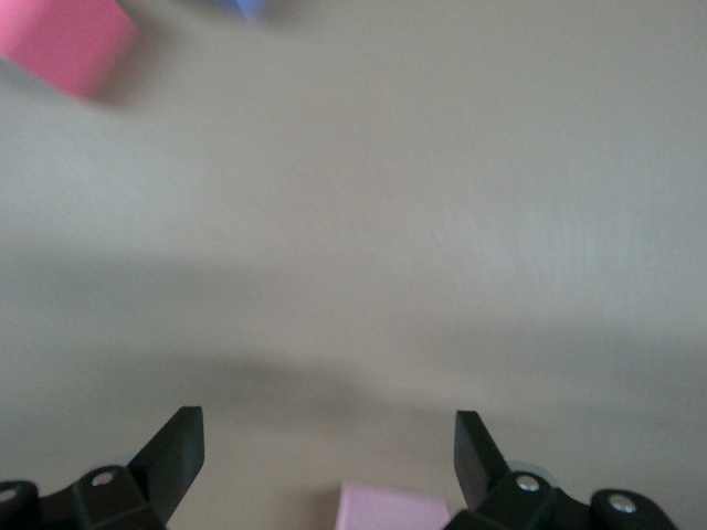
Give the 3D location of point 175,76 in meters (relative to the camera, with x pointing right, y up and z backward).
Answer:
(-0.108, 0.115, -0.252)

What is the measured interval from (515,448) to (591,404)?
5.5 cm

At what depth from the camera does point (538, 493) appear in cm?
10.1

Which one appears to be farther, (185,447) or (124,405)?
(124,405)

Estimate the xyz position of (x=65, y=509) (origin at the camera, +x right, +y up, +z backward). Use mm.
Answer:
(-68, -56, -100)

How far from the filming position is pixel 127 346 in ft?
0.85

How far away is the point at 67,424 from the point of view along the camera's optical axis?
25.9 centimetres

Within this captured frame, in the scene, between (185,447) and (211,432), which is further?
(211,432)

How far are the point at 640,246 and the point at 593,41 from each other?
0.13m

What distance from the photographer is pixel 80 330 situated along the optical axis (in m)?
0.26

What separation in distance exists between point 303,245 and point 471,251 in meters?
0.10

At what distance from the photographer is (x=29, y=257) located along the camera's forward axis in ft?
0.84

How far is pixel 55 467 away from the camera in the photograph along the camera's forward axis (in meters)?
0.26

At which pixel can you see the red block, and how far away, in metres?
[61, 44], 0.224 metres

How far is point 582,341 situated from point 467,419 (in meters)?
0.16

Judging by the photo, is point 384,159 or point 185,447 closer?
point 185,447

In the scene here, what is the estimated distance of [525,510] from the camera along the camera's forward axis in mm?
94

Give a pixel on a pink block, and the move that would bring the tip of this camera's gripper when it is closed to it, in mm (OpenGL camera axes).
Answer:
(392,510), offset (31, -80, -87)

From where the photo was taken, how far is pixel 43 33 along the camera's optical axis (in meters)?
0.21
